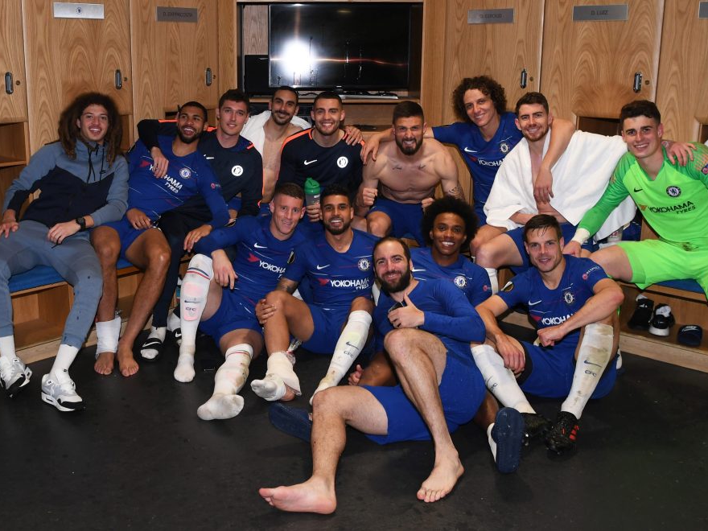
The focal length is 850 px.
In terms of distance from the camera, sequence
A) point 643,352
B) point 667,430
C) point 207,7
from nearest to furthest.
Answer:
point 667,430 < point 643,352 < point 207,7

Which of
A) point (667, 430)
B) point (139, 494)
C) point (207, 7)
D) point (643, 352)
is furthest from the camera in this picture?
point (207, 7)

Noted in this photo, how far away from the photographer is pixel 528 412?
3382 millimetres

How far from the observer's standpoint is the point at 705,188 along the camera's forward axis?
3910 millimetres

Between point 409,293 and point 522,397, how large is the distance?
631 millimetres

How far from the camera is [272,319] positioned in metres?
3.86

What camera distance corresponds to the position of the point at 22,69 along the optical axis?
444cm

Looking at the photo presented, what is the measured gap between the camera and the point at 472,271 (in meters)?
3.79

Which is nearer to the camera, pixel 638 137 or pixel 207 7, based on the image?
pixel 638 137

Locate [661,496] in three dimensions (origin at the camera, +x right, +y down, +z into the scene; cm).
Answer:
(108, 81, 297)

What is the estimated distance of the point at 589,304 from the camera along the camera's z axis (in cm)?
347

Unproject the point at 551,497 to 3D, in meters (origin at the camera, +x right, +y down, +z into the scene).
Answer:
(0.69, 0.81, 2.94)

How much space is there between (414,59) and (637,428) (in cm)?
302

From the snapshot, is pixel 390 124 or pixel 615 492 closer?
pixel 615 492

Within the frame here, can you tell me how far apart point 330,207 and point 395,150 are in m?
0.94

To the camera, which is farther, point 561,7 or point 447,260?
point 561,7

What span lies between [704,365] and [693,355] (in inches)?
2.7

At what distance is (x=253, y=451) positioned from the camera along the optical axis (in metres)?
3.26

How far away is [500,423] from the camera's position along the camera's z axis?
296 cm

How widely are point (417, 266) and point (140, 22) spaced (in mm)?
2340

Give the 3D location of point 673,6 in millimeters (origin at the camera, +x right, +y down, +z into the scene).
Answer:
(1684, -1366, 4429)

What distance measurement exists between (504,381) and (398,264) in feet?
2.19

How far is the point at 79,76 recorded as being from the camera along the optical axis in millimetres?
4675
